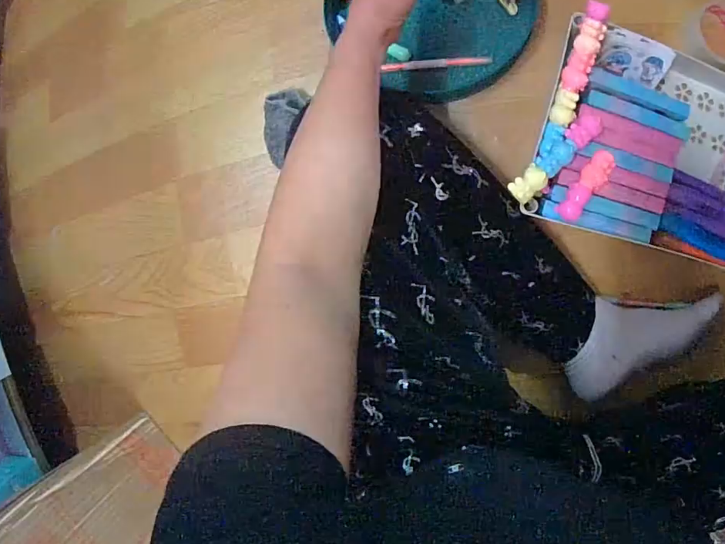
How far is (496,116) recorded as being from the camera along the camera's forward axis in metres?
0.503

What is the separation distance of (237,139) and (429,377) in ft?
1.317

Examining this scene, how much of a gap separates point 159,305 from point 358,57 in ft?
1.539

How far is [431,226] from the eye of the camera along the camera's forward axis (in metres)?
0.405

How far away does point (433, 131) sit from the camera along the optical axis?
1.359 ft

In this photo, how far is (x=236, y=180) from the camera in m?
0.605

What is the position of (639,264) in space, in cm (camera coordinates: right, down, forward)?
(33.0, -0.8, 50.1)

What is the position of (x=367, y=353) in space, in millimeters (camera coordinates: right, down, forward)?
(3, 70, 410)

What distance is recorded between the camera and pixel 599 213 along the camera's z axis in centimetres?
42.9

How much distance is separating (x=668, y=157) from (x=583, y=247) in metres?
0.147

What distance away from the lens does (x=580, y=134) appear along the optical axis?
0.409m

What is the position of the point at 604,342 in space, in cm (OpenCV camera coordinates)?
(25.9, 7.9, 46.2)

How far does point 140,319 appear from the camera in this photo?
668 mm

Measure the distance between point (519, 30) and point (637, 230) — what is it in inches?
10.56

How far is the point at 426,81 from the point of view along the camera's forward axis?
506 mm

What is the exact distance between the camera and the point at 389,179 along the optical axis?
1.273 ft

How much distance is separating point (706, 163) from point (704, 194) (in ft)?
0.240

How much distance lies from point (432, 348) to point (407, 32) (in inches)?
13.92
